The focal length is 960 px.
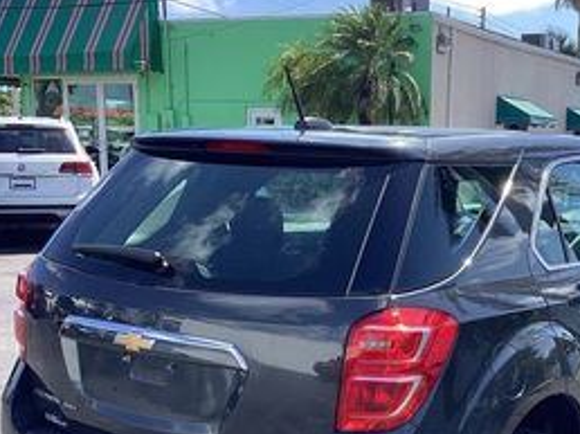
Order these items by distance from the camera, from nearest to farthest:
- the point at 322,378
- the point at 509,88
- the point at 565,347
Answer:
the point at 322,378 < the point at 565,347 < the point at 509,88

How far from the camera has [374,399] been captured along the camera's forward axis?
251 cm

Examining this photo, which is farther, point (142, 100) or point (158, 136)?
point (142, 100)

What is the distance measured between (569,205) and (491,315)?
96cm

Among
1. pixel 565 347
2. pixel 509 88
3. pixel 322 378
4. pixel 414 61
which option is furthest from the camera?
pixel 509 88

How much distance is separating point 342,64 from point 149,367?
1951 cm

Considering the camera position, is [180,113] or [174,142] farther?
[180,113]

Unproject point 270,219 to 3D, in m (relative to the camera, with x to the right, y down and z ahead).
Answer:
(-0.06, 0.01, 2.95)

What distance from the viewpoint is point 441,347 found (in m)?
2.59

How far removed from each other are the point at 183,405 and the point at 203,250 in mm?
488

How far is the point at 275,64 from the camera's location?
939 inches

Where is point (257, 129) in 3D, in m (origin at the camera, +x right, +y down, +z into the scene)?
(-0.11, -0.29, 3.35)

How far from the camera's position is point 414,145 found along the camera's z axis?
2.96 m

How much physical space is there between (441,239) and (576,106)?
30731 millimetres

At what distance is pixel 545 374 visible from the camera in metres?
2.95

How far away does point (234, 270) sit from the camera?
283 cm

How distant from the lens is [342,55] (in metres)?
21.9

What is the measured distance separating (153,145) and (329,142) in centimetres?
71

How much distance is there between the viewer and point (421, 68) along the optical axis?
22796 millimetres

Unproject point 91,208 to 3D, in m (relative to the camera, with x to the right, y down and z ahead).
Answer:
(-0.68, -0.02, 3.40)

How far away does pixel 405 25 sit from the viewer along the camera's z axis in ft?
74.7

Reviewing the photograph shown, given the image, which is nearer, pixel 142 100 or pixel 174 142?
pixel 174 142

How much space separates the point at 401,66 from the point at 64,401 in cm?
1973
